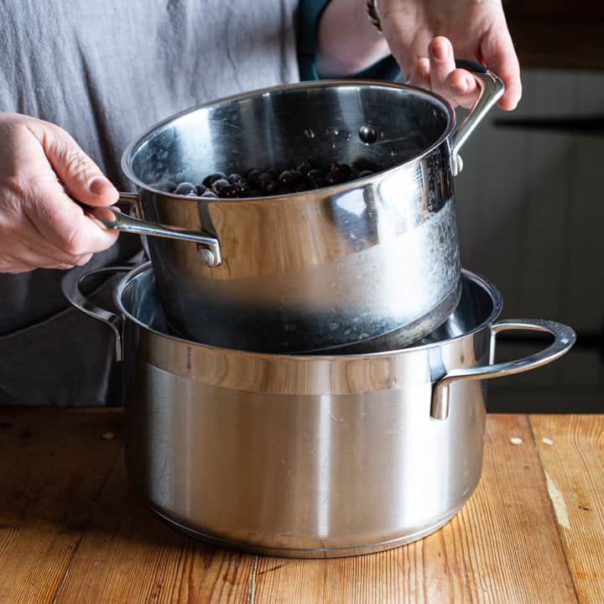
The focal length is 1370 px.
- the depth at the pot loop handle near 504,367? (Unit: centimeters)
- around 82.4 cm
- Where along the depth axis is the small stainless steel saucepan near 307,232, counting from the camera? (Unit: centimeters)
- around 79.1 cm
- what depth is the large stainless steel pot near 311,429 at
(Unit: centimeters)
- around 81.5 cm
- What's the distance between the small stainless steel saucepan near 307,232 and the large stainless steel pot near 311,429? (Unit: centimeters)
- around 11.8 cm
- how far is it the spot at 165,518 to the spot at 236,289
(Unit: centimeters)
- around 16.8 cm
- How far is the spot at 165,518 from me, looking through this camera? (Unit: centimeters)
- around 88.1 cm
